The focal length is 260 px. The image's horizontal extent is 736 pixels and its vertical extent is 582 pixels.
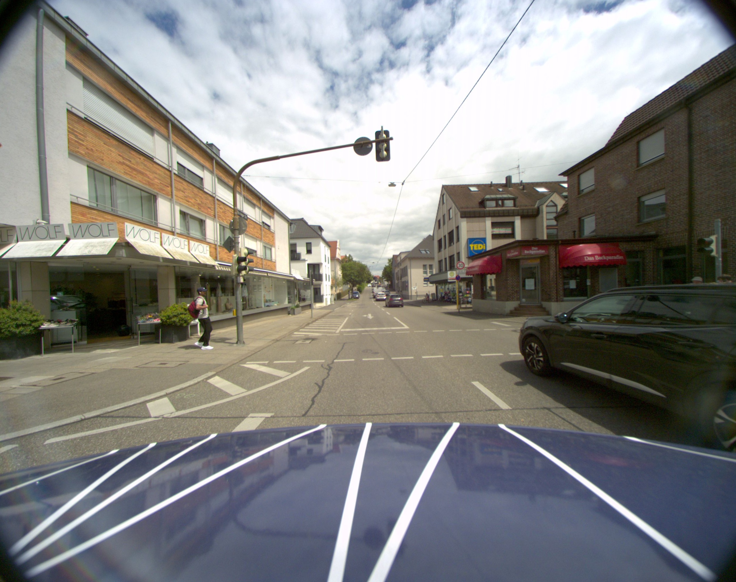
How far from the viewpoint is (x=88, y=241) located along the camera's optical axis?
21.2ft

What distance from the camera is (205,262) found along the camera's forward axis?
9.70 meters

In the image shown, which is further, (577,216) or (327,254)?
(327,254)

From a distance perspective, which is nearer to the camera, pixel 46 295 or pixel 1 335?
pixel 1 335

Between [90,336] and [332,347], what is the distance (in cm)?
1002

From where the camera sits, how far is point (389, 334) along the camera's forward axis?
10698mm

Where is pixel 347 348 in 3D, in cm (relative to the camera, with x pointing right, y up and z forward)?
(-68, -174, 827)

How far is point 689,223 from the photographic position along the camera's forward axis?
454 inches

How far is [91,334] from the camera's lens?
34.9ft

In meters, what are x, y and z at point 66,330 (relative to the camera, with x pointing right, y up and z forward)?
(-7.86, -0.96, 6.69)

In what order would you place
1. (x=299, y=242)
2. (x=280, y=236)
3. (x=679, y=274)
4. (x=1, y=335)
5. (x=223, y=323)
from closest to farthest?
(x=1, y=335), (x=223, y=323), (x=679, y=274), (x=280, y=236), (x=299, y=242)

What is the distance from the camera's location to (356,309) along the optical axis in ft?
96.0

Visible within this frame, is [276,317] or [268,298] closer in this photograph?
[276,317]

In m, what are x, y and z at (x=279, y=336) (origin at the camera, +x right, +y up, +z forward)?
(-3.77, -1.77, 10.84)

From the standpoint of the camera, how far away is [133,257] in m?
6.99

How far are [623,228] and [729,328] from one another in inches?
683

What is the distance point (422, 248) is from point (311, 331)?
4339 cm

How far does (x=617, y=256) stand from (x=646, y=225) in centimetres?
337

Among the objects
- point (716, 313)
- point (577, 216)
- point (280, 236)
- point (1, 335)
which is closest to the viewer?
point (716, 313)

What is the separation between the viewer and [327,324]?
589 inches

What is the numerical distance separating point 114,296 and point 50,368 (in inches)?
487

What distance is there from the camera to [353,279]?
53.9 m

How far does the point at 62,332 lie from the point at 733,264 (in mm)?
22677
